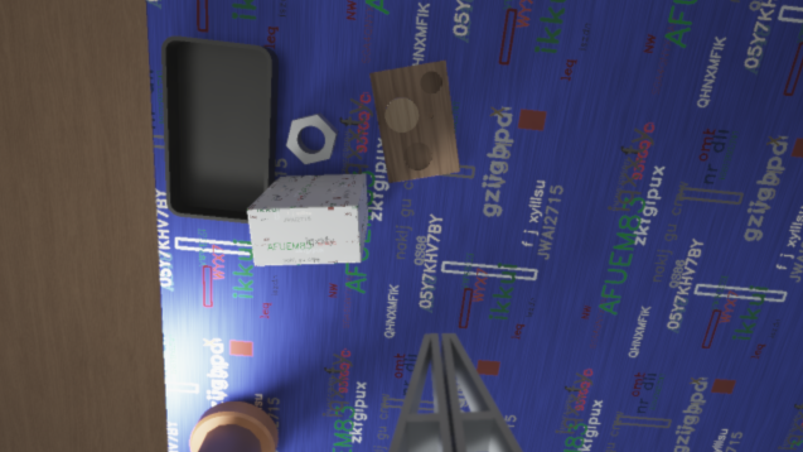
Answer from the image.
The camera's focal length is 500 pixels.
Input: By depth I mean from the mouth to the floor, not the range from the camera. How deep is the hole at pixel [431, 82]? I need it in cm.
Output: 0.6
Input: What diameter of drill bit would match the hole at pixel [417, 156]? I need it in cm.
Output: 2.5
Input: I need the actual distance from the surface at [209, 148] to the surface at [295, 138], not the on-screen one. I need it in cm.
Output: 8.3
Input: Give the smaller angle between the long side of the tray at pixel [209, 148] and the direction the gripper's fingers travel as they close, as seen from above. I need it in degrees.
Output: 82
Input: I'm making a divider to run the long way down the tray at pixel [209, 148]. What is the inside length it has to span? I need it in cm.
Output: 14.5
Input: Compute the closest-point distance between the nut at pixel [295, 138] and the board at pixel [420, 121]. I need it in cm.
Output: 3.7
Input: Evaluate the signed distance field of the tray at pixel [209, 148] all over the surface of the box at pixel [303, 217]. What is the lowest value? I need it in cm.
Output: 0.5
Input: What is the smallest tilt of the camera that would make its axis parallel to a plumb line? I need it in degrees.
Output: 18
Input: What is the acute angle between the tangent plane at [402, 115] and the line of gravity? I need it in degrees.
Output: 90
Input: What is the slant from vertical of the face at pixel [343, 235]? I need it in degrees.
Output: 90
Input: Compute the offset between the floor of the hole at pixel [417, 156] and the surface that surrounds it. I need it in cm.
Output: 0.5
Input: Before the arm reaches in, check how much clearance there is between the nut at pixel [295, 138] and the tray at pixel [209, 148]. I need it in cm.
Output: 1.3
